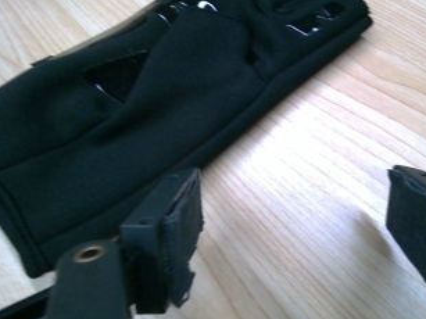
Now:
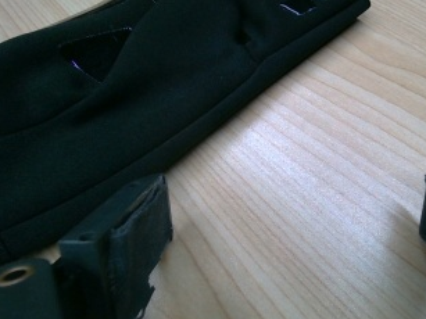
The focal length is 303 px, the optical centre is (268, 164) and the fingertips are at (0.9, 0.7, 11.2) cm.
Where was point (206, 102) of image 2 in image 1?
[218, 121]
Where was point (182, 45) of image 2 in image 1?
[196, 66]
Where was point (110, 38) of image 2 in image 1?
[129, 61]
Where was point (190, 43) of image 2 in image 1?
[203, 65]
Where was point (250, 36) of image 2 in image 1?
[259, 56]
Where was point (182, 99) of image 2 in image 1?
[196, 118]
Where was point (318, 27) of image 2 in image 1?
[323, 46]
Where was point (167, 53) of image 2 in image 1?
[182, 75]
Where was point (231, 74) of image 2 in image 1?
[241, 94]
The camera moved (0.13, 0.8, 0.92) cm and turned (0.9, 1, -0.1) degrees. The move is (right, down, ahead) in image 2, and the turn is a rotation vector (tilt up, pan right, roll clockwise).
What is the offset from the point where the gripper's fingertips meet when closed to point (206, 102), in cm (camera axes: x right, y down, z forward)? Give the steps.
In image 1: (218, 121)
Lens distortion: small
Corrected for the turn = (218, 121) rotated by (-0.9, -1, 0.1) degrees = (213, 126)
Disparity in y = 126 - 102 = 24 px
Pixels from centre = 126 - 164 = -38 px
Depth = (focal length * move down - pixels from centre * move ahead) / disparity = (303 * 0.8 - (-38) * 0.92) / 24 = (242.4 - (-34.96)) / 24 = 277.36 / 24 = 11.6 cm
Right of the camera = (x - centre x) * depth / focal length = (206 - 268) * 11.6 / 303 = -2.4 cm
Down from the camera = (y - centre y) * depth / focal length = (102 - 164) * 11.6 / 303 = -2.4 cm
From the fingertips = (right, down, depth) - fingertips = (-2.4, -2.4, 11.6) - (0.9, 0.7, 11.2) = (-3.3, -3.1, 0.4) cm
Between the fingers? no
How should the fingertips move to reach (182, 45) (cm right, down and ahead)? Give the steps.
In image 1: (196, 66)
Lens distortion: small
Corrected for the turn = (196, 66) rotated by (-0.9, -1, 0.1) degrees = (191, 71)
Disparity in y = 71 - 45 = 26 px
Pixels from centre = 71 - 164 = -93 px
Depth = (focal length * move down - pixels from centre * move ahead) / disparity = (303 * 0.8 - (-93) * 0.92) / 26 = (242.4 - (-85.56)) / 26 = 327.96 / 26 = 12.6 cm
Right of the camera = (x - centre x) * depth / focal length = (182 - 268) * 12.6 / 303 = -3.6 cm
Down from the camera = (y - centre y) * depth / focal length = (45 - 164) * 12.6 / 303 = -4.9 cm
From the fingertips = (right, down, depth) - fingertips = (-3.6, -4.9, 12.6) - (0.9, 0.7, 11.2) = (-4.5, -5.6, 1.4) cm
Between the fingers? no
